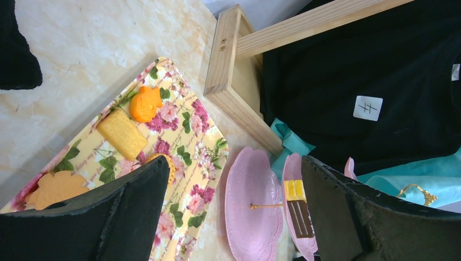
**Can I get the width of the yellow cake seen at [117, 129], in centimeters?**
~3.4 centimeters

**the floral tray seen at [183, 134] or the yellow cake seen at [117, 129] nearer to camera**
the yellow cake

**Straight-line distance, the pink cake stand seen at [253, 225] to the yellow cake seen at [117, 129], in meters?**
~0.366 meters

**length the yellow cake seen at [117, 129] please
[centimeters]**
~5.5 centimeters

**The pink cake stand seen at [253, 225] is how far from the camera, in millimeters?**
~510 millimeters

